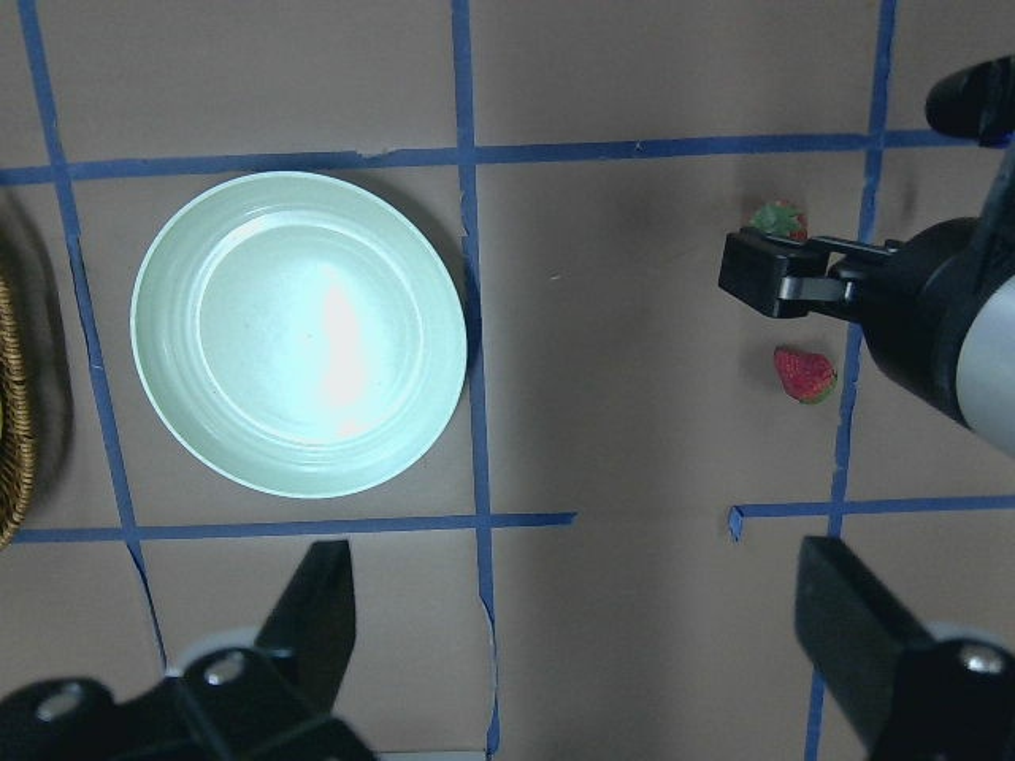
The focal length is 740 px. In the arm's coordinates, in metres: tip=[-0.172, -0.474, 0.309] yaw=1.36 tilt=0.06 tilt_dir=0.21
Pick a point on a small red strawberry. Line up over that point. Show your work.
Small red strawberry: pixel (809, 376)
Where the gripper would land: (536, 308)
Gap right in the image ≈ 0.165 m
Gap up in the image ≈ -0.041 m
Image right, in the arm's axes = (cos(yaw), sin(yaw)) = (cos(1.36), sin(1.36)) = (0.209, 0.978)
Image up, in the arm's axes = (-sin(yaw), cos(yaw)) = (-0.978, 0.209)
Move = gap right × image right + gap up × image up = 0.165 × (0.209, 0.978) + (-0.041) × (-0.978, 0.209) = (0.075, 0.153) m
Target = tip + move = (-0.172, -0.474) + (0.075, 0.153) = (-0.097, -0.321) m
Distance to move = √(0.075² + 0.153²) = 0.170 m
Lined up before moving (within 0.02 m)? 0.170 ≥ 0.02, so no
